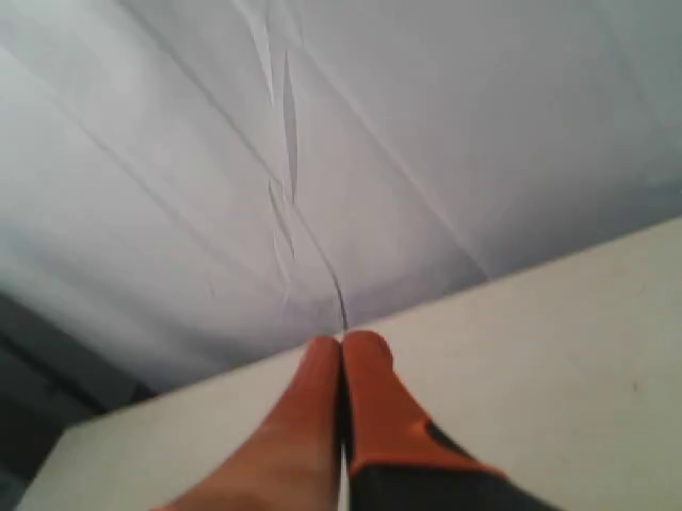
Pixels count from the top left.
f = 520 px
Let me know the depth of the surface at <314, 478>. Report lengths in cm. Roughly is fine.
Answer:
7 centimetres
I need the actual distance from the surface at <539, 252> to the surface at <55, 244>, not the on-screen one. Report lengths in cm. Roughly is fine.
Answer:
70 centimetres
Relative to the camera, is the surface at <473, 455> nearer than the surface at <184, 316>? Write 1 for yes and 0 for no.
Answer:
1
what is distance of the surface at <224, 428> to the camera
Report lengths in cm. Roughly is fine.
Answer:
72 centimetres
What depth would a depth sensor at the camera report for the surface at <55, 244> in cm? Roughly is fine.
Answer:
81 centimetres
